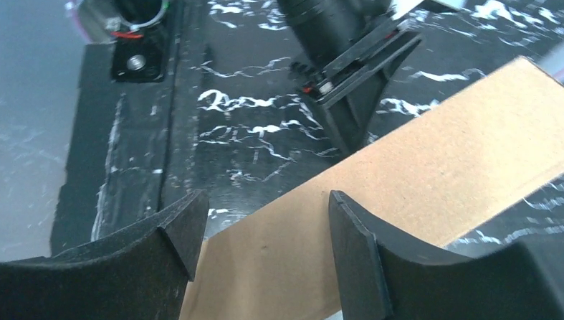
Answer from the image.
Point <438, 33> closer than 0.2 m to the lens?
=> No
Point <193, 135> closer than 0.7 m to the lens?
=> Yes
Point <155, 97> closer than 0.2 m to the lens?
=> No
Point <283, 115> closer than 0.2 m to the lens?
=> No
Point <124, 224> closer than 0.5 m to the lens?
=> Yes
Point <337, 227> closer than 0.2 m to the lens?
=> Yes
